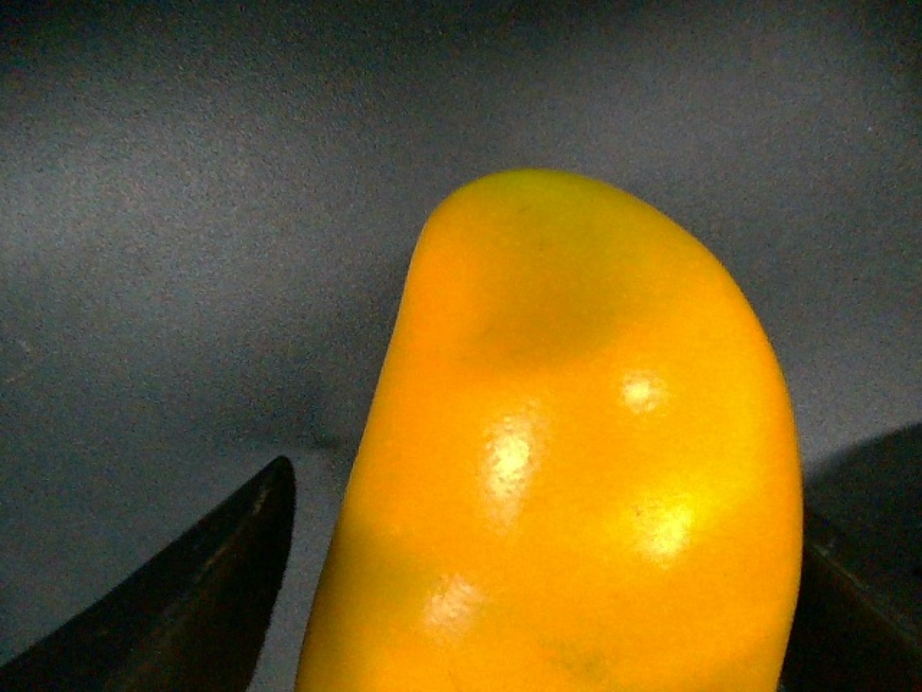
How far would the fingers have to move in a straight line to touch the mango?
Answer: ~1.5 in
